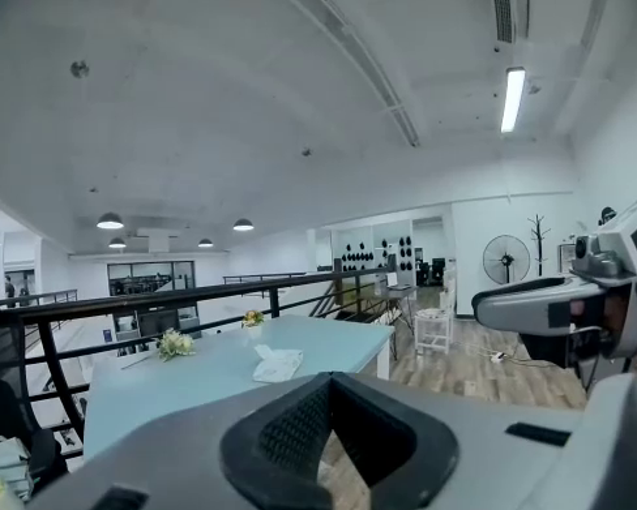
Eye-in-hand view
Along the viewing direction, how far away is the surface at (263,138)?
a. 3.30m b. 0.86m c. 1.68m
a.
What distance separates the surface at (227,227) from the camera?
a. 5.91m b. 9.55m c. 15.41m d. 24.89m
a.
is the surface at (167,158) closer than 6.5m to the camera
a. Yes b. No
a.
